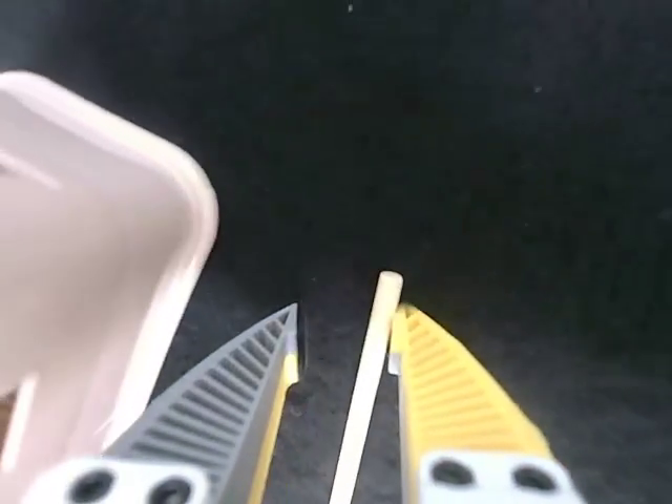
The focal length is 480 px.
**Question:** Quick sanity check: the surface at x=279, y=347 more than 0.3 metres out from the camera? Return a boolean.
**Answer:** false

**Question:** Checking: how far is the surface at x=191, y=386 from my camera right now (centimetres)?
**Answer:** The surface at x=191, y=386 sits about 9.7 centimetres away.

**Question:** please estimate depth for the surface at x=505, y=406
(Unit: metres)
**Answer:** Around 0.092 metres.

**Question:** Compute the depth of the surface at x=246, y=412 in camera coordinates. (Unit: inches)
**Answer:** Approximately 3.6 inches.

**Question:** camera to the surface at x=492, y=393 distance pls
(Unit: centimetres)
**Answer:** Approximately 9.6 centimetres.

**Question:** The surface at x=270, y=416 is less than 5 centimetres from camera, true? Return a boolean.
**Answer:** false

